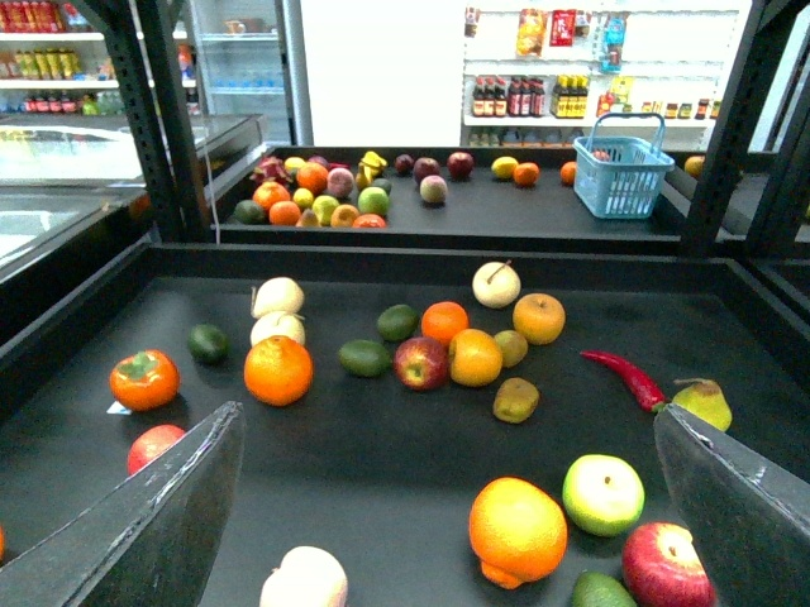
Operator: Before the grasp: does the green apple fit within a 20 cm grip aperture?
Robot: yes
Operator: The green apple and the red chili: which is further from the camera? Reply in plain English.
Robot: The red chili, by depth.
